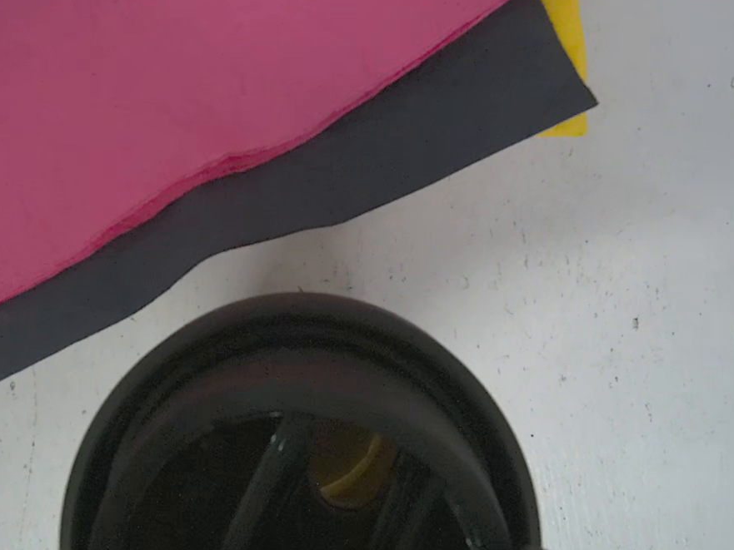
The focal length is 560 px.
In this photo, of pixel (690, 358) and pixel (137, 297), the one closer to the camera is pixel (137, 297).
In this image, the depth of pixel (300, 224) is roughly 5.8 inches.
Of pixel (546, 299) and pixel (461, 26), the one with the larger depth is pixel (546, 299).
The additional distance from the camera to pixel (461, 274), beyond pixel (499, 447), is 4.7 inches.
